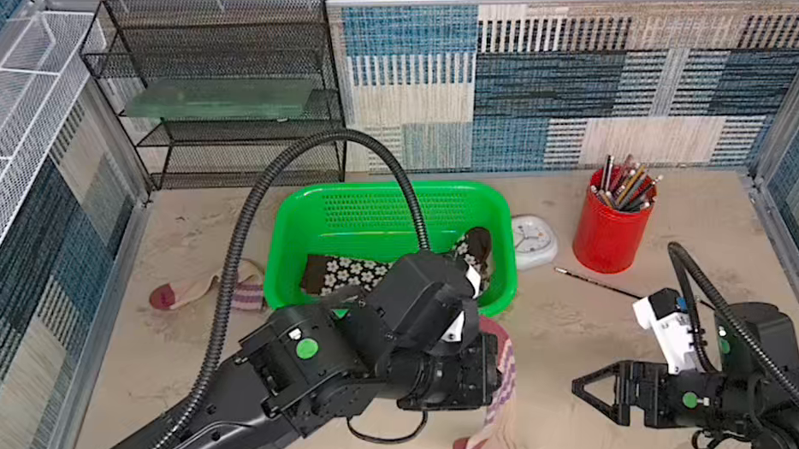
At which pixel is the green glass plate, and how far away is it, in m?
(150, 97), 1.028 m
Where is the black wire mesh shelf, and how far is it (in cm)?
(212, 91), 108.1 cm
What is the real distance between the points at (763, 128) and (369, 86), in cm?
72.7
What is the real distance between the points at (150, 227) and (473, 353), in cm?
81.5
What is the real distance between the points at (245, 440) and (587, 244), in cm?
79.5
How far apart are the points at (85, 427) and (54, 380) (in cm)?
9.9
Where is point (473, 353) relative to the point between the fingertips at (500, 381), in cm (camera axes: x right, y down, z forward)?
-3.4, -4.5, -9.0
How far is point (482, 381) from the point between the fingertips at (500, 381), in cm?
10.8
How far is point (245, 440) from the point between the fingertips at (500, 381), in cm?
30.9
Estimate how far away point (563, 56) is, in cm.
108.3
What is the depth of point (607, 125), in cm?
119.4
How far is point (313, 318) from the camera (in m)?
0.467
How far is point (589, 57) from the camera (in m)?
1.084
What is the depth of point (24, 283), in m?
0.911
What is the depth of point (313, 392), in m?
0.434
